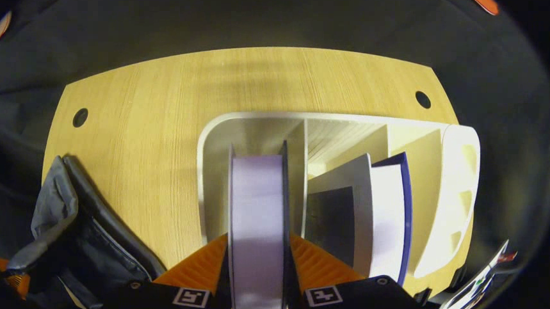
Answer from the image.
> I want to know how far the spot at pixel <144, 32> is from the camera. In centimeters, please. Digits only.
26.8
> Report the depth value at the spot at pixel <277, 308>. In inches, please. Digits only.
4.2
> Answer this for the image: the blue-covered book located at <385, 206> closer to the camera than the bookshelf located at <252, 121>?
Yes.
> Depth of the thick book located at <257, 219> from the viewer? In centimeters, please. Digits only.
13.0
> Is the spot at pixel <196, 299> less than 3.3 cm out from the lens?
No.
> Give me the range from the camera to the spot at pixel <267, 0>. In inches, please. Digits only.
9.4
